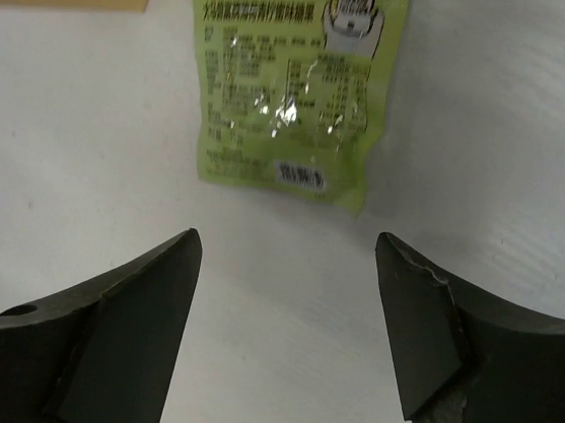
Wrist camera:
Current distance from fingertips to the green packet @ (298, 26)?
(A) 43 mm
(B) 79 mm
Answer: (B) 79 mm
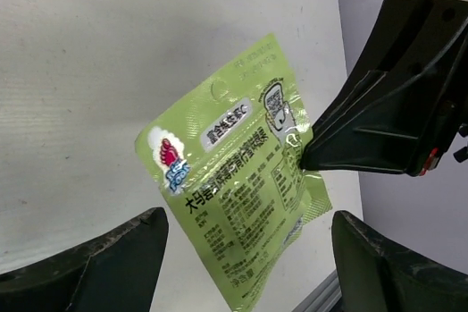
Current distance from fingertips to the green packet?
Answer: 30 mm
